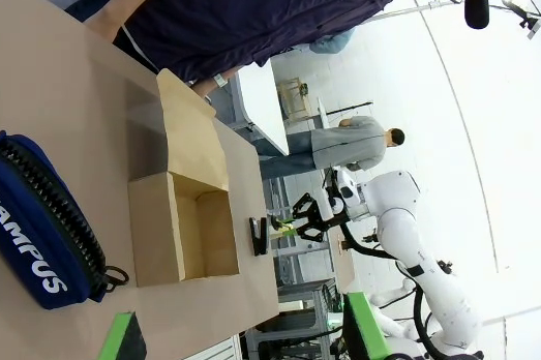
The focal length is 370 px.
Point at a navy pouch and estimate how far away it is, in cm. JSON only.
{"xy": [10, 185], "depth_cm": 31.4}
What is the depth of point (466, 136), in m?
3.706
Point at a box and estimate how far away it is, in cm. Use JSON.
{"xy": [159, 204], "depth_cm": 59.6}
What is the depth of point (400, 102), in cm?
408.2
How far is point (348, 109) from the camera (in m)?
4.396
